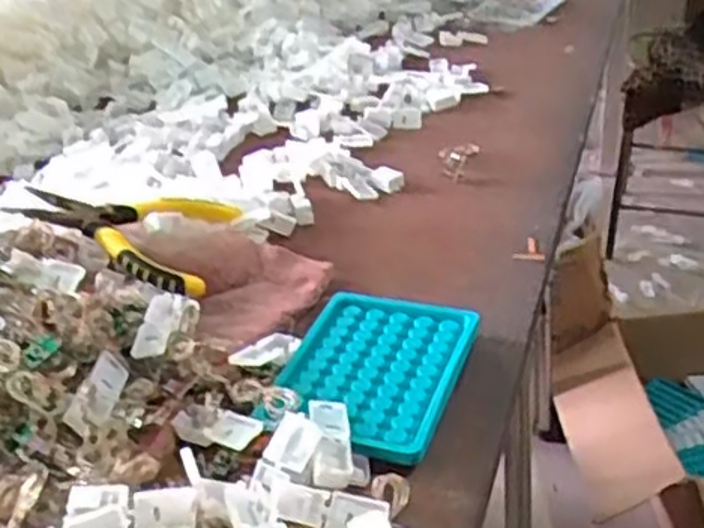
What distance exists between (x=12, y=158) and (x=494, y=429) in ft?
1.82

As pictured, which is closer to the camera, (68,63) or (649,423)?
(68,63)

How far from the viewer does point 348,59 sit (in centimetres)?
97.8

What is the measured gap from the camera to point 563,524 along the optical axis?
1353mm

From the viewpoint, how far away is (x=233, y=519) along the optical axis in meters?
0.41

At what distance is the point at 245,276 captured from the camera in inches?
24.20

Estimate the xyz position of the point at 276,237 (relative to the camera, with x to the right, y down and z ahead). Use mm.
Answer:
(-57, -20, 684)

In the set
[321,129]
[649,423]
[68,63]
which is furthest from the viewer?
[649,423]

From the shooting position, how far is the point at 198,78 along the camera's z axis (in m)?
0.99

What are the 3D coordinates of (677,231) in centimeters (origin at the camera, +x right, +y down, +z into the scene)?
(72.7, -7.2, 201.1)

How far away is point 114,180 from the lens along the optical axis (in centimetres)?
71.8

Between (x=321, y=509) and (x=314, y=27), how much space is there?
0.73 meters

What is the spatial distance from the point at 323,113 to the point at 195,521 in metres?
0.53

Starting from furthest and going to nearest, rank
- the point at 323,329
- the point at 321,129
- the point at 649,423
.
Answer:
the point at 649,423 → the point at 321,129 → the point at 323,329

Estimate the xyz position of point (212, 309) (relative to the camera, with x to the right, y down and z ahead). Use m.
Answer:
(-0.091, 0.030, 0.588)

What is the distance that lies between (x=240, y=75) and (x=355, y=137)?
0.21 metres

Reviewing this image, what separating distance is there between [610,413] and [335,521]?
101.5 cm

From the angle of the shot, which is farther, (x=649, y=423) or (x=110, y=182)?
(x=649, y=423)

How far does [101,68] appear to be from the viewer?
1.02m

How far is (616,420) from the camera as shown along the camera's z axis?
133.7 cm

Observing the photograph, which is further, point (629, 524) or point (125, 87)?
point (629, 524)

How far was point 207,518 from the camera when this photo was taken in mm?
416

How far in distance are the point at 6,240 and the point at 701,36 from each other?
5.237ft
